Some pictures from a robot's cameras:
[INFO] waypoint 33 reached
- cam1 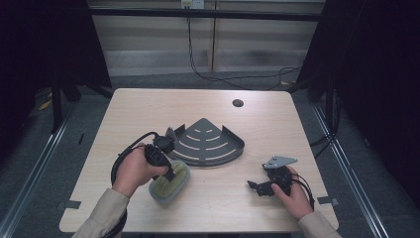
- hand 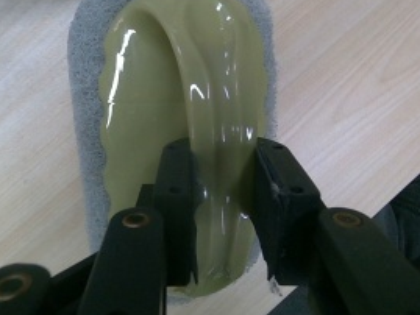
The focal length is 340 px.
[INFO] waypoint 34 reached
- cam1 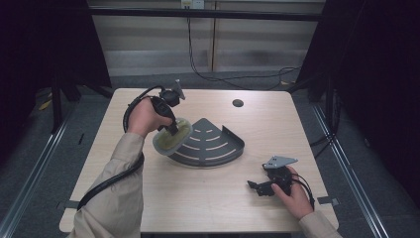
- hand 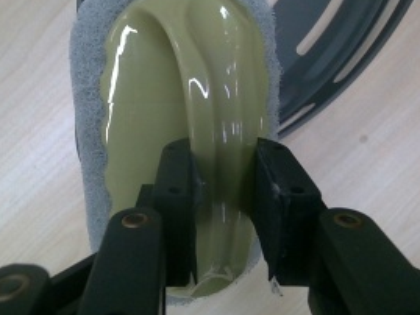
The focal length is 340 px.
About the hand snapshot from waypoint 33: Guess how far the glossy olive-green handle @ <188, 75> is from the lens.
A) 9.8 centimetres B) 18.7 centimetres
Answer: A
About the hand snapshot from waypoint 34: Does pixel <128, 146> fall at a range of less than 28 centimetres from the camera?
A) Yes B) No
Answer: A
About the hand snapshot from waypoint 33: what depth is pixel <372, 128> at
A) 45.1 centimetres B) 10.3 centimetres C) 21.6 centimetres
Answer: C
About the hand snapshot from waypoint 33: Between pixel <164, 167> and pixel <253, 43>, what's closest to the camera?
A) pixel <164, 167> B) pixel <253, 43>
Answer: A
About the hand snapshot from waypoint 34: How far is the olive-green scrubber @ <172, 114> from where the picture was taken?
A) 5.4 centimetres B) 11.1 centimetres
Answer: B
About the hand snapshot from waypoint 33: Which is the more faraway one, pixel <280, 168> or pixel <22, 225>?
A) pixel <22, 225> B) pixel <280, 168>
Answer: A
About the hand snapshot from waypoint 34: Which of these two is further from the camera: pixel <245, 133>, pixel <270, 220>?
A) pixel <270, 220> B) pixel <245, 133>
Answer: B
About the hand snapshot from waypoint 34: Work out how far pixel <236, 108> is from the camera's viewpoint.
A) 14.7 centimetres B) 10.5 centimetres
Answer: B
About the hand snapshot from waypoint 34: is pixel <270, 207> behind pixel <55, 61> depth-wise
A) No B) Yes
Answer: A
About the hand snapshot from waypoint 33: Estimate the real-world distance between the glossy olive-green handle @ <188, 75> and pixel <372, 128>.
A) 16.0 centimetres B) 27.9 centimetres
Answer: A
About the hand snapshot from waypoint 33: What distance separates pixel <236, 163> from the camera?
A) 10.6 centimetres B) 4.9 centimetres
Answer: A
